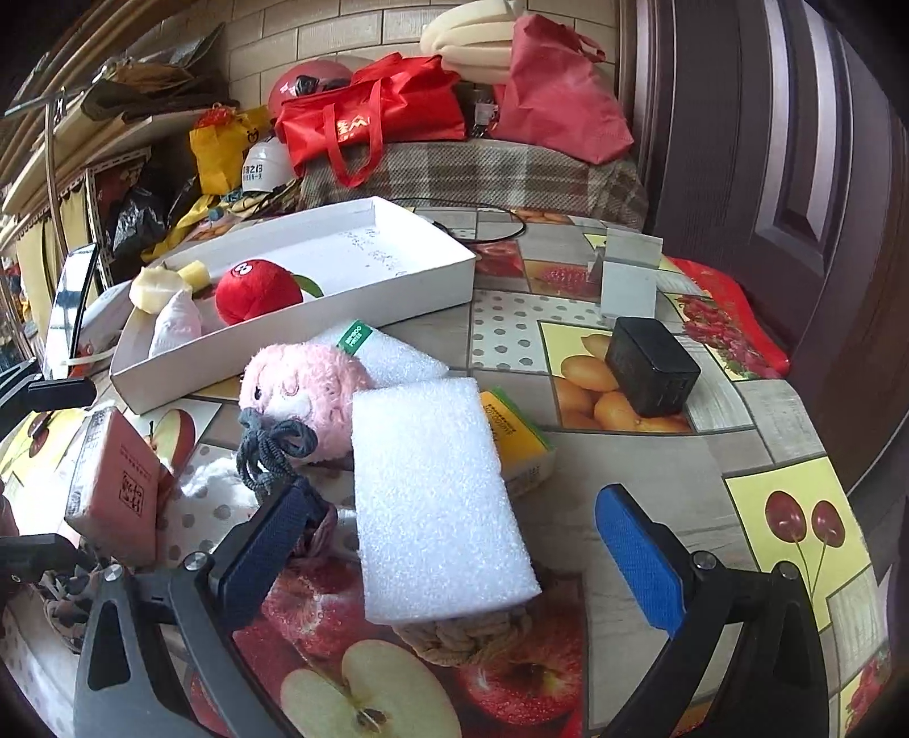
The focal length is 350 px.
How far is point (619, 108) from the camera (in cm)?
44.5
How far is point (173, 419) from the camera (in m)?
0.182
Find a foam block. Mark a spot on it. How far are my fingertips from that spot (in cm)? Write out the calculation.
Where the fingertips would meet: pixel (453, 481), depth ≈ 12.9 cm
Foam block: pixel (443, 549), depth ≈ 9.3 cm
Ahead = object depth - fingertip depth = 9.3 - 12.9 = -3.6 cm
Right of the fingertips ≈ -0.3 cm
Down from the fingertips ≈ 1.1 cm
Distance = √(ahead² + right² + down²) = √((-3.6)² + (-0.3)² + 1.1²) = 3.8 cm
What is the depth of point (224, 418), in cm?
18.6
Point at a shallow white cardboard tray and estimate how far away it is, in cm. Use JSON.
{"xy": [380, 262], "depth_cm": 33.5}
